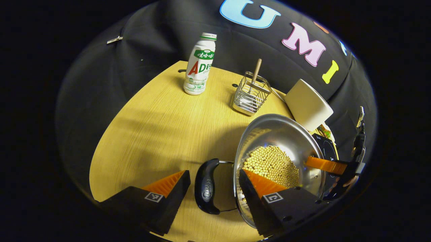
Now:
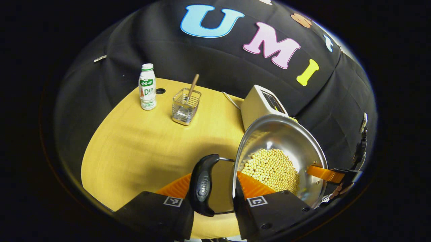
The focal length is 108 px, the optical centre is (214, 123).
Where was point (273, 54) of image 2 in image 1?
[306, 52]
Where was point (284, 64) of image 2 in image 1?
[314, 62]
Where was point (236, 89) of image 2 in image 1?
[272, 82]
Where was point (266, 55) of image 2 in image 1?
[300, 52]
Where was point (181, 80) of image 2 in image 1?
[217, 66]
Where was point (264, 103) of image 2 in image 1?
[320, 98]
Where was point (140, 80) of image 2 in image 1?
[198, 51]
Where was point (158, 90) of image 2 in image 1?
hidden
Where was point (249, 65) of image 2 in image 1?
[286, 59]
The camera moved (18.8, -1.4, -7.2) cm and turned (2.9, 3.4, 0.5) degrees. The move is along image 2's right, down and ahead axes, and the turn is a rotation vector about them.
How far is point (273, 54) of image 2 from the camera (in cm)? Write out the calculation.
In image 1: (306, 52)
Lens distortion: too large to triangulate
Estimated depth ≈ 46.8 cm
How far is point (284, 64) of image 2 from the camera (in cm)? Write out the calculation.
In image 1: (314, 62)
Lens distortion: too large to triangulate
Estimated depth ≈ 50.6 cm
